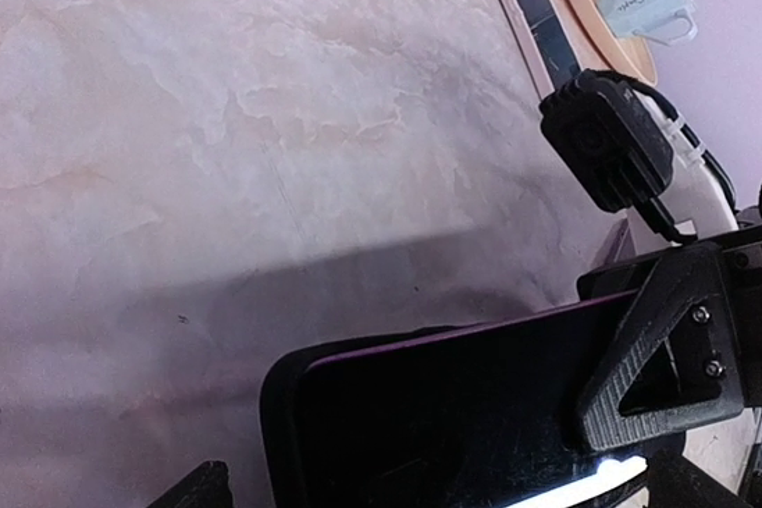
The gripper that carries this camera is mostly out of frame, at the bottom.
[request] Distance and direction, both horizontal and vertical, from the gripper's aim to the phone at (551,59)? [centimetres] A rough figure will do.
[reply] right: 8; up: 6
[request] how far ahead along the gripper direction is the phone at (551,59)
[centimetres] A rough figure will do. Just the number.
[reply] 29
